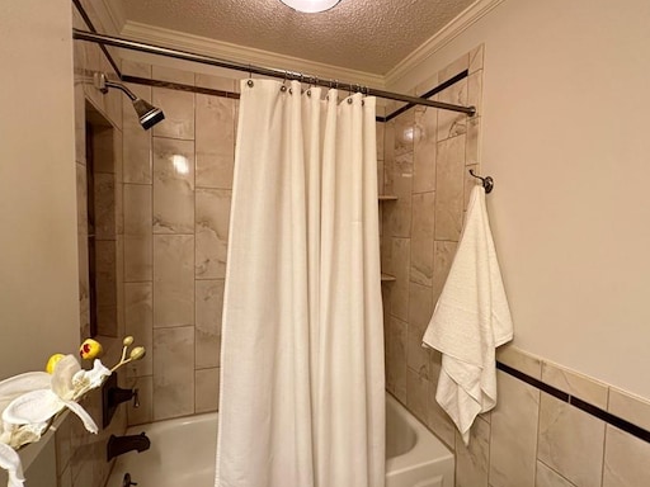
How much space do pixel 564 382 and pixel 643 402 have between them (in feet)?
0.66

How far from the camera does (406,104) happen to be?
185 cm

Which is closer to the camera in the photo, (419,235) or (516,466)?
(516,466)

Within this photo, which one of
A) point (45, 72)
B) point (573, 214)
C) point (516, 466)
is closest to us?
point (45, 72)

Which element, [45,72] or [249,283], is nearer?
[45,72]

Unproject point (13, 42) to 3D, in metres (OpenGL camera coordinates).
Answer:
(-0.58, 0.38, -0.61)

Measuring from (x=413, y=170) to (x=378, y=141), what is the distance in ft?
1.42

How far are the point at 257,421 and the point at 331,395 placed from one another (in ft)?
0.89

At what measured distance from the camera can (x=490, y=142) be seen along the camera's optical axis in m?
1.28

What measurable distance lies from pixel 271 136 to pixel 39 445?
97cm

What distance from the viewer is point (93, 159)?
1458mm

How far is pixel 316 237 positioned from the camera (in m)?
1.14

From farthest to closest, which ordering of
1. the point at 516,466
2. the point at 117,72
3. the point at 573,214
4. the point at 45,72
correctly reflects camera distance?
1. the point at 117,72
2. the point at 516,466
3. the point at 573,214
4. the point at 45,72

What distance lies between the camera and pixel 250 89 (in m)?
1.06

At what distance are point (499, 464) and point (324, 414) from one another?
723 millimetres

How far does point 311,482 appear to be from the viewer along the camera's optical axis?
1.12m

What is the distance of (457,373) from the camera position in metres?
1.23

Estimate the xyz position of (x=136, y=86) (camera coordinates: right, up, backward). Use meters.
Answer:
(-0.97, 0.81, -1.66)

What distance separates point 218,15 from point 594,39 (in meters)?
1.50

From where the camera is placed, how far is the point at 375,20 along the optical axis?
147 centimetres

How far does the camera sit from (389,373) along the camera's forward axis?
2009mm

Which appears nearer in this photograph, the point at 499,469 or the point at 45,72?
the point at 45,72

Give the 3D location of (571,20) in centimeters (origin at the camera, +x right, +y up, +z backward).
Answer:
(79, 71, -98)
